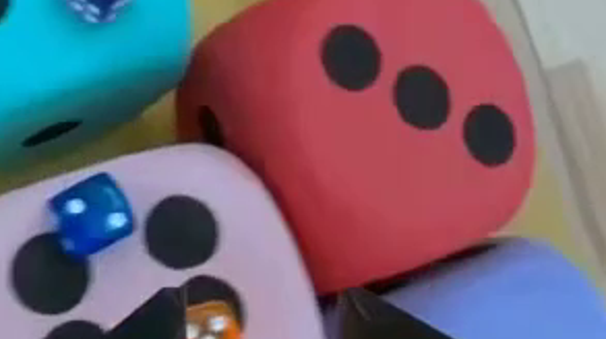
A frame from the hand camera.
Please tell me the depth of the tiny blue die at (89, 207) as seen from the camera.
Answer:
roughly 13.5cm
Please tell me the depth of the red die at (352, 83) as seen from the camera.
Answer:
roughly 16.7cm
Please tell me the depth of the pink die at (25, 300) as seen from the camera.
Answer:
roughly 13.9cm
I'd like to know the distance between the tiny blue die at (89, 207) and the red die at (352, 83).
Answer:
roughly 7.4cm
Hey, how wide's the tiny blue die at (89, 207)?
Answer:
roughly 1.5cm
